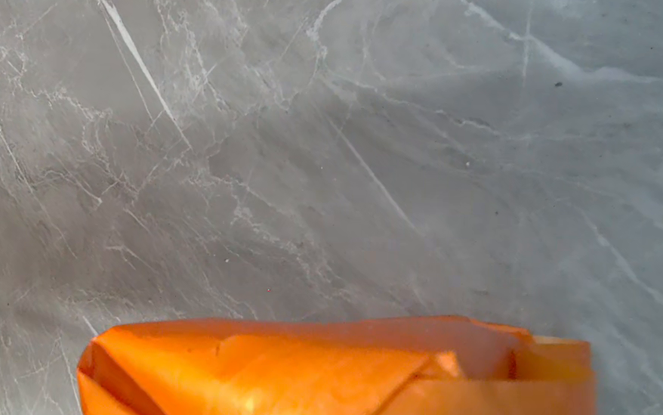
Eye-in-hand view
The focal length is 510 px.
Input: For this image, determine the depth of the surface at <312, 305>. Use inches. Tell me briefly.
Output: Close to 9.1 in.
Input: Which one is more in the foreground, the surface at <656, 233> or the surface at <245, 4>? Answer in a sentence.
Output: That's the surface at <656, 233>.
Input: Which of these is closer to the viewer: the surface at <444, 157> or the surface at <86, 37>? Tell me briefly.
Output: Should be the surface at <444, 157>.
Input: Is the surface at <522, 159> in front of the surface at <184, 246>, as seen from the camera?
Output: yes
